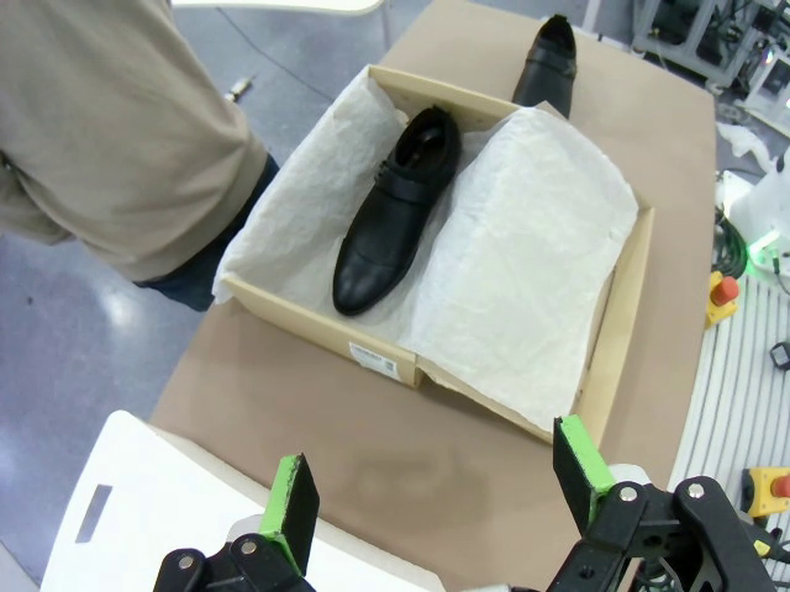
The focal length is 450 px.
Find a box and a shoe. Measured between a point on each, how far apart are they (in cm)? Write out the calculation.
Box: pixel (475, 111), depth ≈ 52.1 cm
Shoe: pixel (383, 239), depth ≈ 50.1 cm
Offset across the image ≈ 20.4 cm
Depth offset = 52.1 - 50.1 = 2.0 cm
Straight-line distance = sqrt(offset across the image^2 + depth offset^2) = sqrt(20.4^2 + 2.0^2) = 20.5 cm
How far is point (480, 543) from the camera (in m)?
0.426
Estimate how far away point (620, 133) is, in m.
0.619
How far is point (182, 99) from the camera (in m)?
0.509
